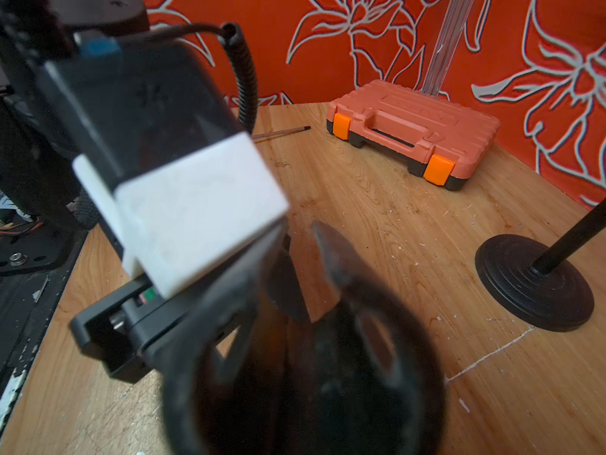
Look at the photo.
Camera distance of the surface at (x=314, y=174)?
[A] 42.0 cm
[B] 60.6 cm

A

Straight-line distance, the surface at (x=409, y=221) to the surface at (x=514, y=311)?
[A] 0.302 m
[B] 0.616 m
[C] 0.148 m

C

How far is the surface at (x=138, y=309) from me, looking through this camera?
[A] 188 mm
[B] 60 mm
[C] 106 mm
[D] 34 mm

C

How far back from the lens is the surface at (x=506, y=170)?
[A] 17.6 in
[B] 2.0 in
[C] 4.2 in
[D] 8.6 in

A

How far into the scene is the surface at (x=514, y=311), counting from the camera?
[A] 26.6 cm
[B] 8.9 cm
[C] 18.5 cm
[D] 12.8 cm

A

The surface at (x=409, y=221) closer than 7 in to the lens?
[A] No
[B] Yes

A

